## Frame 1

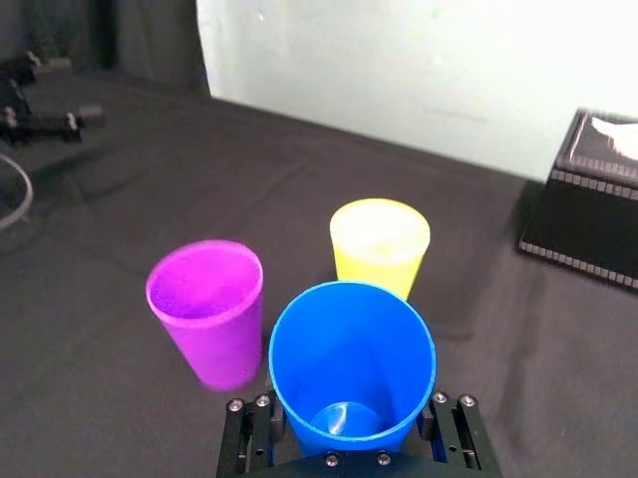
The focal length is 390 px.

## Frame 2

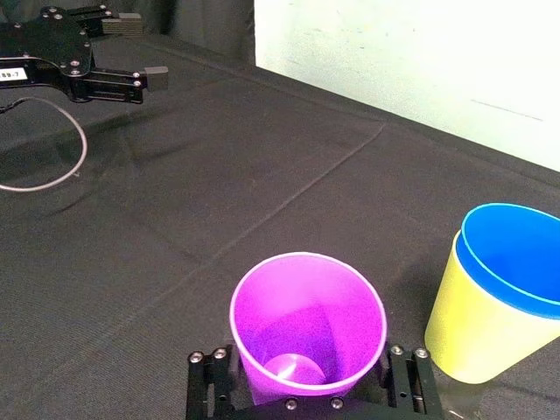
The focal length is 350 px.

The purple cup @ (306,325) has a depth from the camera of 18.3cm.
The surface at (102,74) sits 26.1cm from the camera.
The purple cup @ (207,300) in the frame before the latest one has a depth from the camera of 26.2cm.
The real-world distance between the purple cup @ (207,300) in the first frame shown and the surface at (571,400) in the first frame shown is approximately 24.6cm.
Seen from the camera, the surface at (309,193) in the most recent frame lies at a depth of 33.5cm.
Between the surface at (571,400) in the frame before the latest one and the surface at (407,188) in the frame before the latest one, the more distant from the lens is the surface at (407,188) in the frame before the latest one.
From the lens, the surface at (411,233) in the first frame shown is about 26.6cm away.
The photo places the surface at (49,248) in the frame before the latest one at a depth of 36.7cm.
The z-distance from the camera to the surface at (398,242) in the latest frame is 28.9cm.
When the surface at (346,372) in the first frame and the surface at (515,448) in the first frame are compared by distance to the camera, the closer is the surface at (346,372) in the first frame.
